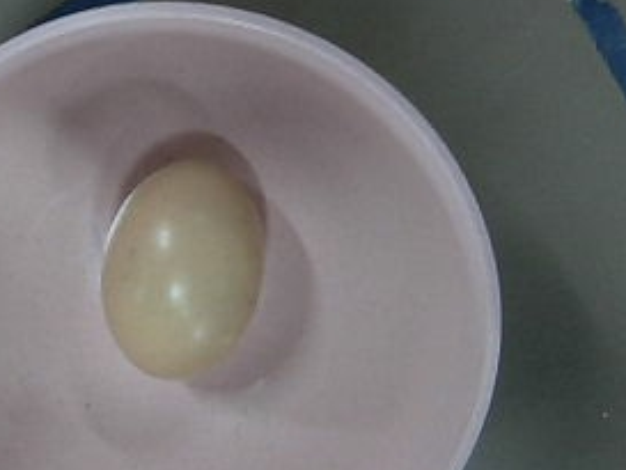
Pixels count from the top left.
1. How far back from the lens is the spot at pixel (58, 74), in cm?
24.3cm
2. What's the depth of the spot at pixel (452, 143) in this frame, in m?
0.307m
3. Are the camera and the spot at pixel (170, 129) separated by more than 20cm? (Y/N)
Y
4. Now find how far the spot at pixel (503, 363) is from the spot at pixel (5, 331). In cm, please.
14.5cm
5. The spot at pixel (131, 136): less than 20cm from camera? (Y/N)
N
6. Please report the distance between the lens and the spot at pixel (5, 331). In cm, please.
28.2cm
